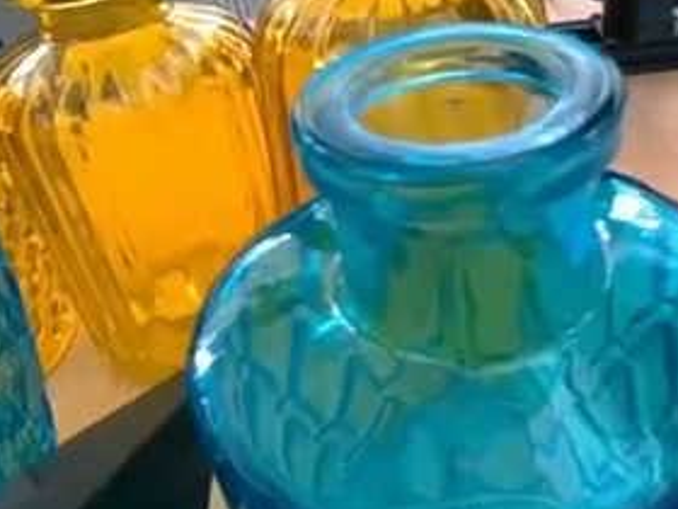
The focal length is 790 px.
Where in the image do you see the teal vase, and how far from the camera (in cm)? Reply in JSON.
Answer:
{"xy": [478, 420], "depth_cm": 7.5}

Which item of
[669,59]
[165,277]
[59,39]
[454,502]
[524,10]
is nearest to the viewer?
[454,502]

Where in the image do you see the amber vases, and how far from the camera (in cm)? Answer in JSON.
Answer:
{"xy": [129, 139], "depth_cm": 17.0}

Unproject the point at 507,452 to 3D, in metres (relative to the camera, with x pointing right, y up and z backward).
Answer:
(0.016, -0.019, -0.074)

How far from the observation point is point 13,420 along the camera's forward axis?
0.137 meters

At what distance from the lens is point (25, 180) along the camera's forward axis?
182mm

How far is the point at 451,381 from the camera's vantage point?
0.253ft

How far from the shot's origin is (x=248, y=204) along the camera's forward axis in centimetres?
18.5

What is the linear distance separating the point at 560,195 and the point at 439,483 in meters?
0.030

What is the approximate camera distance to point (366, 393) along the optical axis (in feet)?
0.259

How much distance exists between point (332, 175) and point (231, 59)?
10.7 cm

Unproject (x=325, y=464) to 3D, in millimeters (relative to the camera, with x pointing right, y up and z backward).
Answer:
(-1, -21, -78)

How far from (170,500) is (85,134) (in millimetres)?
104

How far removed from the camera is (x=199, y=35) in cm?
17.5

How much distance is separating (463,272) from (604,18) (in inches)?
24.33

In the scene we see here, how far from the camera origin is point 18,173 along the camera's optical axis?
0.598ft

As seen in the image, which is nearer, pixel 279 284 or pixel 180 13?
pixel 279 284

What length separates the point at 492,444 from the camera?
74mm

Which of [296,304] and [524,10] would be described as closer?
[296,304]
